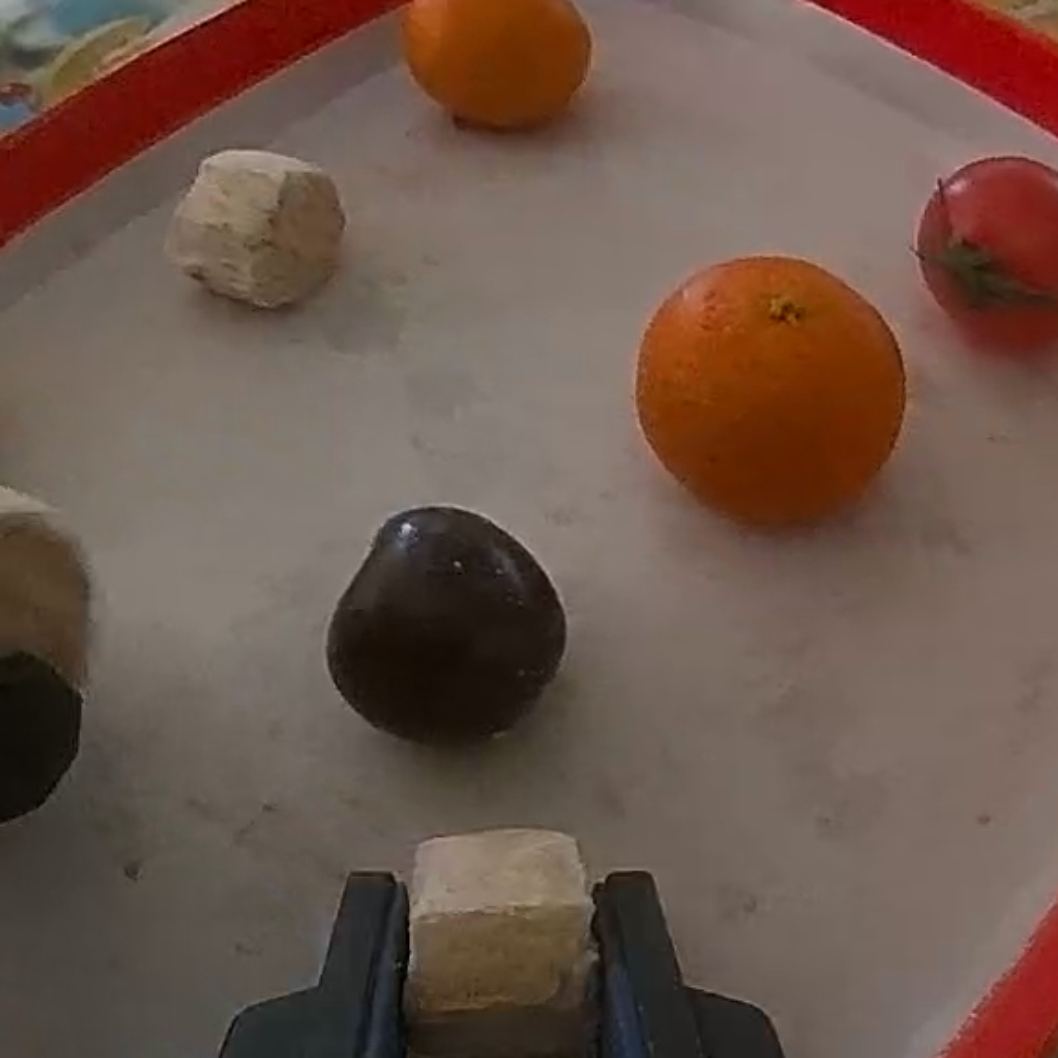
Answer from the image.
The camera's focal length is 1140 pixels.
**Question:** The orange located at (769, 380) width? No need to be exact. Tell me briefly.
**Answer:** I'd say 4 cm.

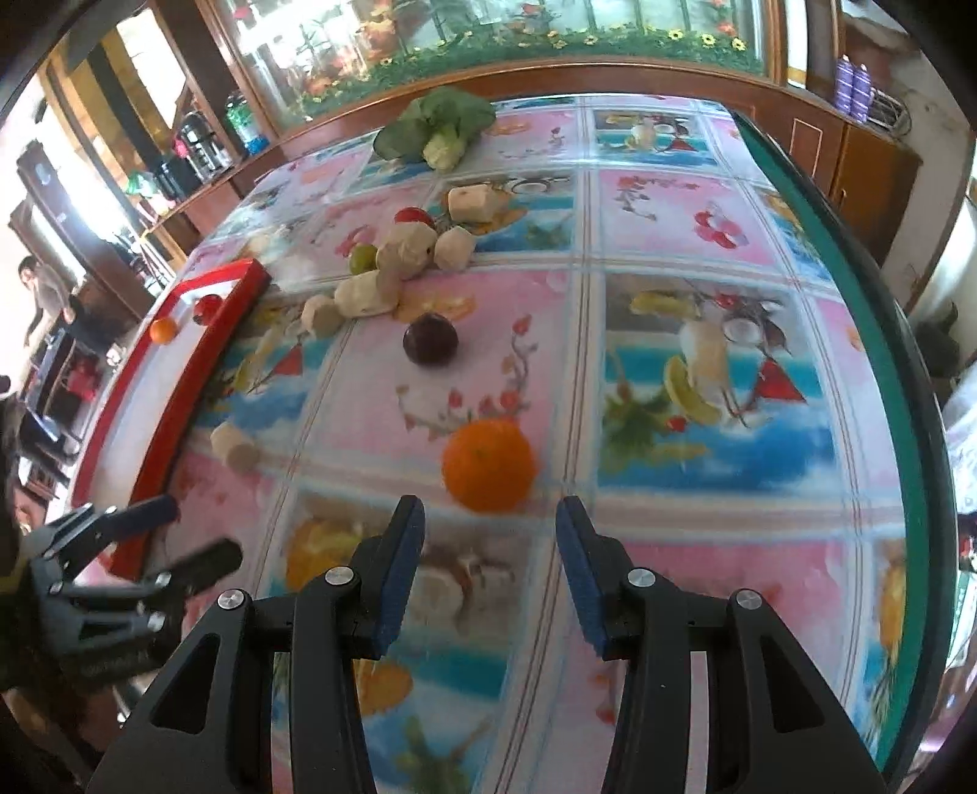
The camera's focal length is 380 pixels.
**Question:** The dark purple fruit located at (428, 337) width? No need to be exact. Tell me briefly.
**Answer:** I'd say 3 cm.

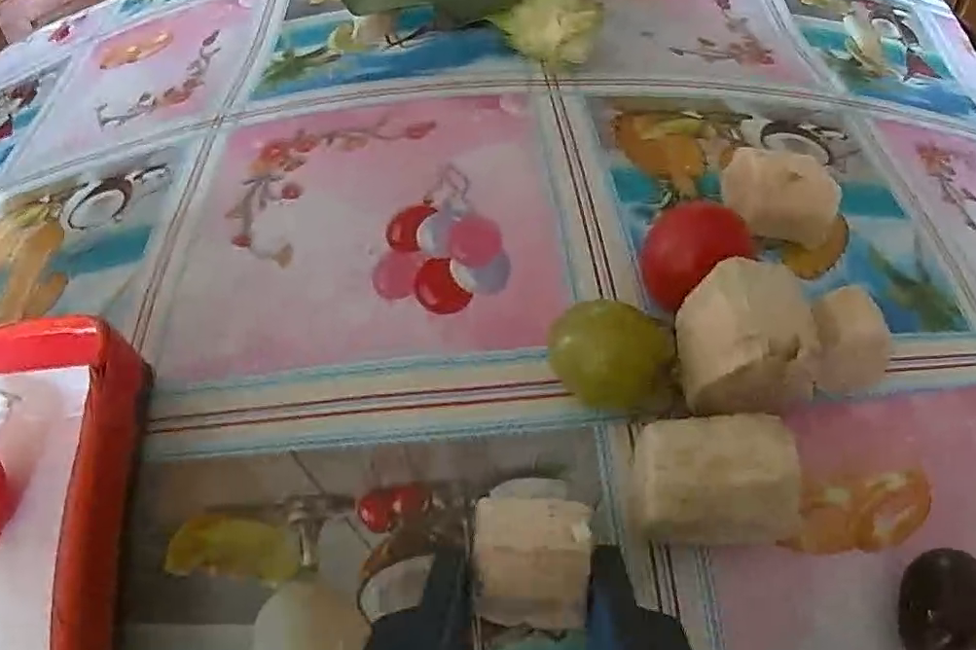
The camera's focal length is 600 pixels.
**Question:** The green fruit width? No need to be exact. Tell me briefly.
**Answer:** I'd say 3 cm.

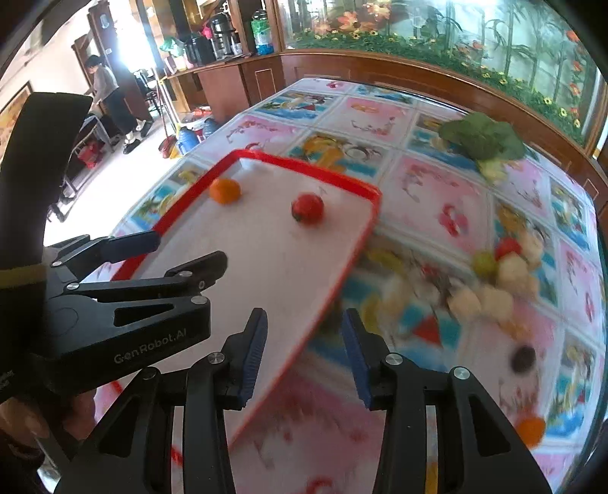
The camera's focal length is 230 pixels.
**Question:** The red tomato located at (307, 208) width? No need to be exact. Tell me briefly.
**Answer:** I'd say 3 cm.

